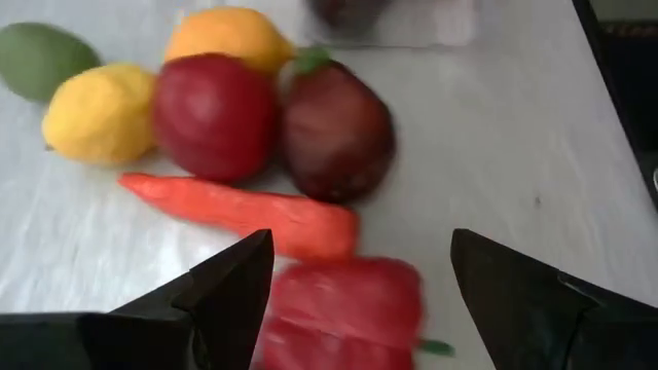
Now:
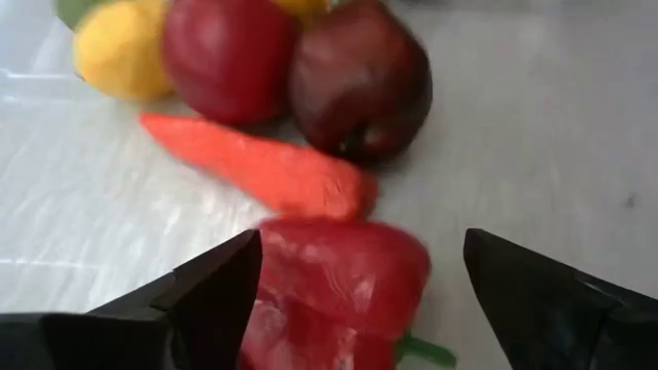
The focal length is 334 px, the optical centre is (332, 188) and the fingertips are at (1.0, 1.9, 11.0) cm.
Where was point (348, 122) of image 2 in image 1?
[339, 175]
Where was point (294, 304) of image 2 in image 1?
[315, 332]
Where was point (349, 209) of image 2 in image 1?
[346, 245]
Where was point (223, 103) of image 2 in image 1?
[218, 165]
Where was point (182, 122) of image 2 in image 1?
[174, 184]
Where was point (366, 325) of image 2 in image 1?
[381, 340]
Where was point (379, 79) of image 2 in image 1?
[363, 140]
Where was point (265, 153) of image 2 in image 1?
[266, 207]
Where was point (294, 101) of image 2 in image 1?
[289, 160]
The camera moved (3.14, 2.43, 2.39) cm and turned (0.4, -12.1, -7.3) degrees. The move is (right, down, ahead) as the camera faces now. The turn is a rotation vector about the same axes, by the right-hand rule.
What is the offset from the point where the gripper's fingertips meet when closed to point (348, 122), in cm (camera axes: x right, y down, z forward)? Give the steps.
Match in image 1: (339, 175)
Lens distortion: small
Corrected for the turn = (339, 175) rotated by (-0.4, 12.1, 7.3) degrees = (412, 183)
Parallax in x = 412 - 348 = 64 px
Pixels from centre = 412 - 332 = 80 px
Depth = (focal length · move right - pixels from centre · move ahead) / parallax = (334 · 3.14 - 80 · 2.39) / 64 = (1048.76 - 191.2) / 64 = 857.56 / 64 = 13.4 cm
Right of the camera = (x - centre x) · depth / focal length = (348 - 332) · 13.4 / 334 = 0.6 cm
Down from the camera = (y - centre y) · depth / focal length = (122 - 188) · 13.4 / 334 = -2.6 cm
Offset = (right, down, depth) - fingertips = (0.6, -2.6, 13.4) - (1.0, 1.9, 11.0) = (-0.4, -4.5, 2.4) cm
If I closed now, would that point be between the fingertips? no
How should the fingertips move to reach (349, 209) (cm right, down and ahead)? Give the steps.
Match in image 1: (346, 245)
Lens distortion: small
Corrected for the turn = (346, 245) rotated by (-0.4, 12.1, 7.3) degrees = (410, 255)
Parallax in x = 410 - 349 = 61 px
Pixels from centre = 410 - 332 = 78 px
Depth = (focal length · move right - pixels from centre · move ahead) / parallax = (334 · 3.14 - 78 · 2.39) / 61 = (1048.76 - 186.42) / 61 = 862.34 / 61 = 14.1 cm
Right of the camera = (x - centre x) · depth / focal length = (349 - 332) · 14.1 / 334 = 0.7 cm
Down from the camera = (y - centre y) · depth / focal length = (209 - 188) · 14.1 / 334 = 0.9 cm
Offset = (right, down, depth) - fingertips = (0.7, 0.9, 14.1) - (1.0, 1.9, 11.0) = (-0.3, -1.0, 3.1) cm
If I closed now, would that point be between the fingertips? no
